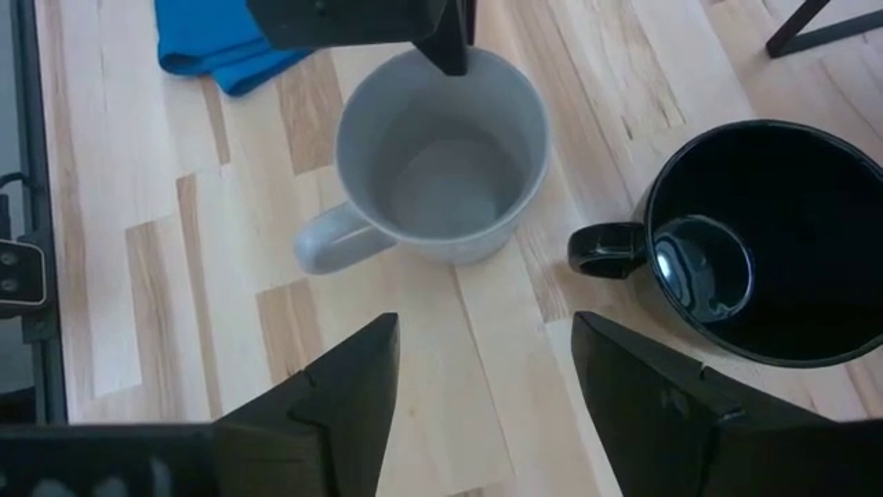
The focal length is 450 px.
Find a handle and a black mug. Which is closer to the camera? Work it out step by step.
Handle: at (331, 242), depth: about 21.2 cm
Black mug: at (752, 242), depth: about 26.3 cm
Depths: 21.2 < 26.3
Closer to the camera: handle
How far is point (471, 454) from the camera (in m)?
0.268
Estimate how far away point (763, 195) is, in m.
0.240
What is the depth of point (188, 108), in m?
0.338
